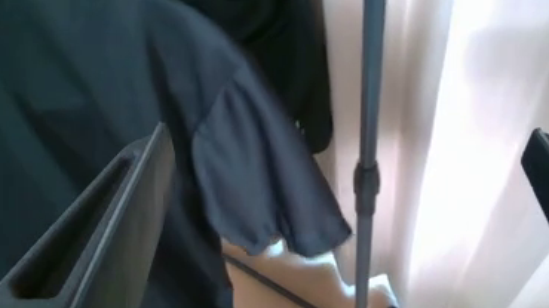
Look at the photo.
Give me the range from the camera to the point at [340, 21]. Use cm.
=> 69.3 centimetres
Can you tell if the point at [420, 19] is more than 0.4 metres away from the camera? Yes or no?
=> yes
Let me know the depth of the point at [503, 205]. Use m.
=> 0.796 metres
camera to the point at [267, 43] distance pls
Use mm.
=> 703 millimetres
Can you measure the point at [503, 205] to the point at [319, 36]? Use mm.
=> 429 millimetres
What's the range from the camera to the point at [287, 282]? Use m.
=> 1.367 metres
